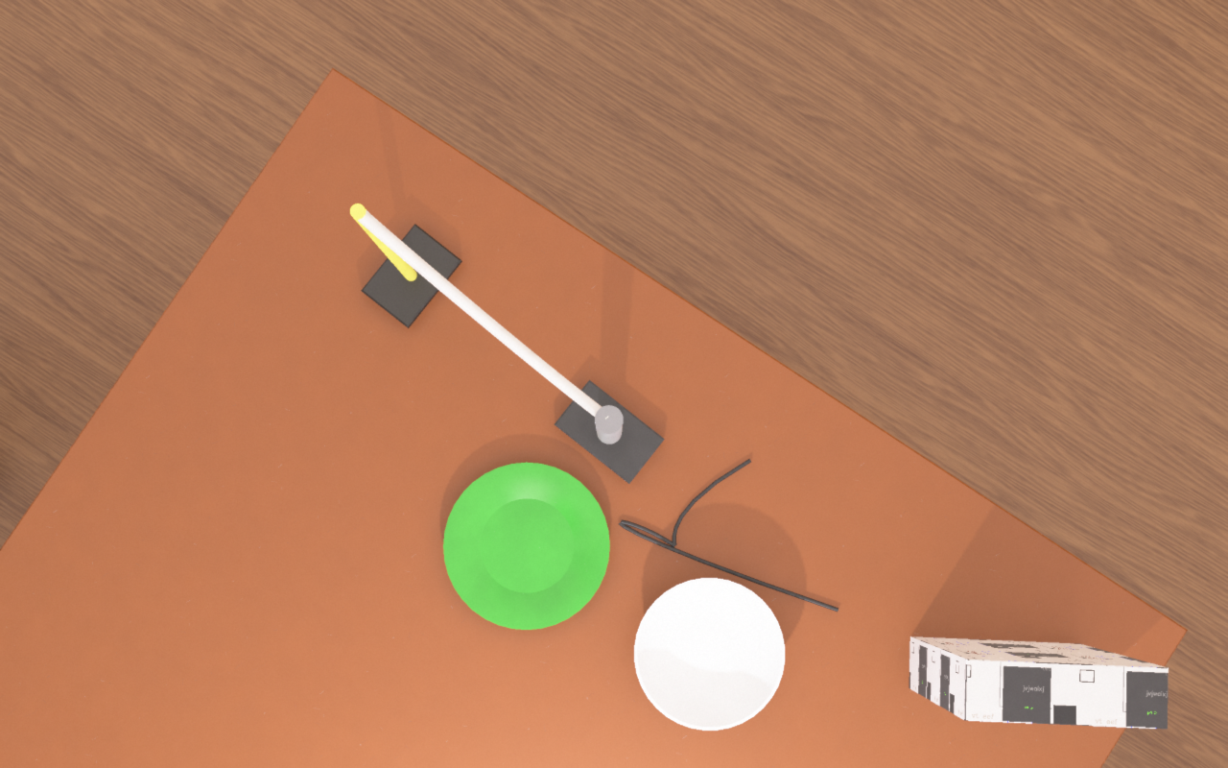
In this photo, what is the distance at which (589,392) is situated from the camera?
1.83 meters

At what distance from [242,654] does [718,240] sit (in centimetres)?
125.3

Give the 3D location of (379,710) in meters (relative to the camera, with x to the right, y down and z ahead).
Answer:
(-0.262, 0.365, 1.818)

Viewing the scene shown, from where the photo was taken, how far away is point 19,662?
71.72 inches

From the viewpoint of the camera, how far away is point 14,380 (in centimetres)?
276.0

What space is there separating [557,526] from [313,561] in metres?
0.28

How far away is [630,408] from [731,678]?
32.2 centimetres

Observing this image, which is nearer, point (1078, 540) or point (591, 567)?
point (591, 567)

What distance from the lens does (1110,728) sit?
1.82 meters

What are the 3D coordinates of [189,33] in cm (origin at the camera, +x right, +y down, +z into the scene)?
(-73.3, -60.5, 280.9)

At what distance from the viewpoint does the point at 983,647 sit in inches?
66.99

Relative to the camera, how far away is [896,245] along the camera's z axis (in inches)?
109.46

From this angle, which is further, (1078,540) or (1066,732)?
(1078,540)

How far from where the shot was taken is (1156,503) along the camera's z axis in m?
2.75

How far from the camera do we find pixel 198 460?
6.037 feet

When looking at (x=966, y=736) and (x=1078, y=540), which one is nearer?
(x=966, y=736)

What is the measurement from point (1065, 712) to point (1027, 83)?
1545mm

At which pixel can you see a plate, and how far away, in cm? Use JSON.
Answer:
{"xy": [526, 545], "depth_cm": 182.9}
